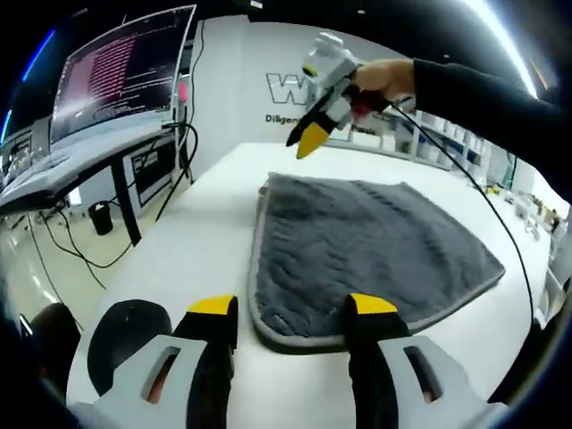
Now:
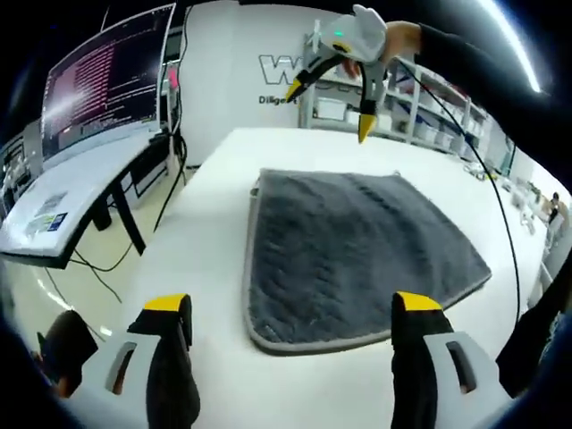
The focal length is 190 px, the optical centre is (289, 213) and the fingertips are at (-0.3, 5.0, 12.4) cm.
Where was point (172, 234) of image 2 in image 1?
[174, 224]
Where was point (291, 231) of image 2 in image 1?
[302, 225]
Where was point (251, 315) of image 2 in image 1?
[258, 303]
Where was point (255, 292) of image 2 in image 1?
[263, 280]
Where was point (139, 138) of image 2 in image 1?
[151, 125]
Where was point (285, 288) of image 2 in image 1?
[298, 277]
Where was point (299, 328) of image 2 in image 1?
[316, 320]
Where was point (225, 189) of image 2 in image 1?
[232, 188]
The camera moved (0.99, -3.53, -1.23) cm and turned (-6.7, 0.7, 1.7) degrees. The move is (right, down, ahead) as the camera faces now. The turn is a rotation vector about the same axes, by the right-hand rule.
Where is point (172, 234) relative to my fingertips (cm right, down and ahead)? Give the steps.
Same point in image 1: (174, 224)
Lens distortion: large, but it has little effect on this depth
With the camera's turn undone = (174, 224) rotated by (6.7, -0.7, -1.7) degrees = (171, 205)
Parallax in y = 205 - 234 = -29 px
Pixels from centre = 205 - 213 = -8 px
Depth = (focal length · move down - pixels from centre · move ahead) / parallax = (190 · (-3.53) - (-8) · (-1.23)) / (-29) = (-670.7 - 9.84) / (-29) = -680.54 / (-29) = 23.5 cm
Right of the camera ≈ -16.8 cm
Down from the camera ≈ 3.0 cm
Offset = (right, down, depth) - fingertips = (-16.8, 3.0, 23.5) - (-0.3, 5.0, 12.4) = (-16.5, -2.0, 11.1) cm
Between the fingers? no
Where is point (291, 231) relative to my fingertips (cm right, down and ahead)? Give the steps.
Same point in image 1: (302, 225)
Lens distortion: small
With the camera's turn undone = (302, 225) rotated by (6.7, -0.7, -1.7) degrees = (300, 202)
Parallax in y = 202 - 231 = -29 px
Pixels from centre = 202 - 213 = -11 px
Depth = (focal length · move down - pixels from centre · move ahead) / parallax = (190 · (-3.53) - (-11) · (-1.23)) / (-29) = (-670.7 - 13.53) / (-29) = -684.23 / (-29) = 23.6 cm
Right of the camera = (x - centre x) · depth / focal length = (291 - 289) · 23.6 / 190 = 0.2 cm
Down from the camera = (y - centre y) · depth / focal length = (231 - 213) · 23.6 / 190 = 2.2 cm
Offset = (right, down, depth) - fingertips = (0.2, 2.2, 23.6) - (-0.3, 5.0, 12.4) = (0.5, -2.8, 11.2) cm
Between the fingers? no
